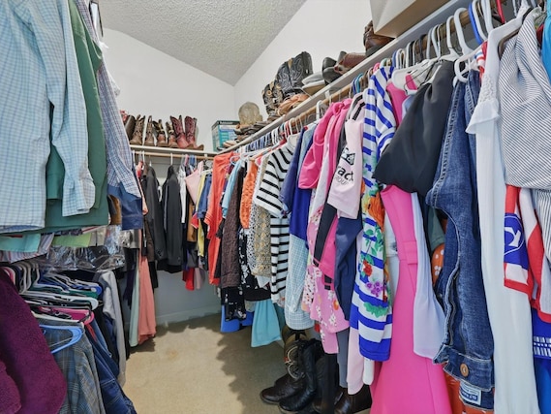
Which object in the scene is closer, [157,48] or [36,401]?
[36,401]

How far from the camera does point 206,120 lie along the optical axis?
2945 mm

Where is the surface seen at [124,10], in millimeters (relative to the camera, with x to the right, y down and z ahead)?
(-1244, -1620, 2173)

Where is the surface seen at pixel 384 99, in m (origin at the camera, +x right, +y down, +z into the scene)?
(0.30, -0.29, 0.71)

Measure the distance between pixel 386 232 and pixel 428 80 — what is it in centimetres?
39

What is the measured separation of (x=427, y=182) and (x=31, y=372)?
3.35 ft

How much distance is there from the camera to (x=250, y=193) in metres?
1.33

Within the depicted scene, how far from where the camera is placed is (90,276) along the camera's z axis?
60.6 inches

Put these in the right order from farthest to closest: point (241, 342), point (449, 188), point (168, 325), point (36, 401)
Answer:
point (168, 325), point (241, 342), point (36, 401), point (449, 188)

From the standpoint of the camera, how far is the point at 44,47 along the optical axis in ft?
1.75

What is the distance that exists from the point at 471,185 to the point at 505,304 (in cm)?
22

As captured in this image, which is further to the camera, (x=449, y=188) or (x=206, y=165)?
(x=206, y=165)

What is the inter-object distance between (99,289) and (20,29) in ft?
3.90

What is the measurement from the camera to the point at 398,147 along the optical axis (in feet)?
1.93

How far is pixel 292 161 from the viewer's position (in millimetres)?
1014

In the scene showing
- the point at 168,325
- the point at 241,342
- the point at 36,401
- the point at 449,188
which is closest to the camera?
the point at 449,188

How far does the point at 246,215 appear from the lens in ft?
4.33

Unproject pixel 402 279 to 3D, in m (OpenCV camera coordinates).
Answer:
(0.32, 0.18, 0.66)

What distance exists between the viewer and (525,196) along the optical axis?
0.44m

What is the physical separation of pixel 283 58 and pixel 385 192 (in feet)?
6.16

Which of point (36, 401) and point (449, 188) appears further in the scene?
point (36, 401)

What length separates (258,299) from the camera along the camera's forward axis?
1.40 m

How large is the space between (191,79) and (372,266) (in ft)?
9.58
